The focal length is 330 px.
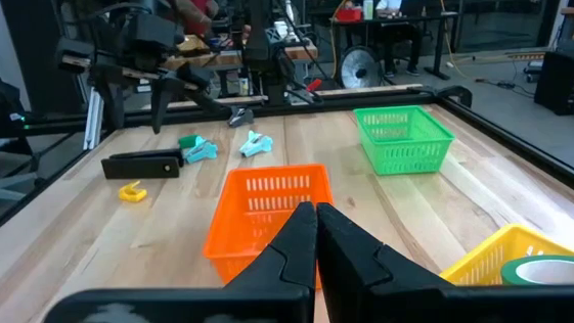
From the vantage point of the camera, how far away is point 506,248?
10.14 inches

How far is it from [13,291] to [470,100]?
818mm

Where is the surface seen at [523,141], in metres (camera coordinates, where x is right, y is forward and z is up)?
(0.367, 0.509, 0.031)

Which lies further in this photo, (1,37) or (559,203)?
(1,37)

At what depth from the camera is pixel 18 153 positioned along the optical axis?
7.730 feet

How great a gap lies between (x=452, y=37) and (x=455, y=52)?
7.51 inches

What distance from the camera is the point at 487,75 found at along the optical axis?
343.1cm

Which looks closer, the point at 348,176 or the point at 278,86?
the point at 348,176

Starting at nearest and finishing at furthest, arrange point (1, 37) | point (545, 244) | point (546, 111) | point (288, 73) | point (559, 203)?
point (545, 244) < point (559, 203) < point (288, 73) < point (546, 111) < point (1, 37)

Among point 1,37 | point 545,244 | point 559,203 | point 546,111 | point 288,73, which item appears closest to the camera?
point 545,244

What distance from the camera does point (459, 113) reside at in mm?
658

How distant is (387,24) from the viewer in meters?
2.943

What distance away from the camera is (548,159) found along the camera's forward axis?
0.451 meters

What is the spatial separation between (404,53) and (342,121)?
122.67 inches

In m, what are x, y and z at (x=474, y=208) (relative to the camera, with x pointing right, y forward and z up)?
(0.220, 0.386, -0.055)

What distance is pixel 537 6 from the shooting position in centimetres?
344.9

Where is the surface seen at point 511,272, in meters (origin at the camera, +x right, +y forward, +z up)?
(0.147, 0.214, -0.073)

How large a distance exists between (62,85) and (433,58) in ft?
12.619

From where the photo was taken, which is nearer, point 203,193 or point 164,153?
point 203,193

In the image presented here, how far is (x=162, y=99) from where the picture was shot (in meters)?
0.440

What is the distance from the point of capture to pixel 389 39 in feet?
10.751

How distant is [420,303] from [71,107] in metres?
3.862

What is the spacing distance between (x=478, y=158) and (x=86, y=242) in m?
0.538
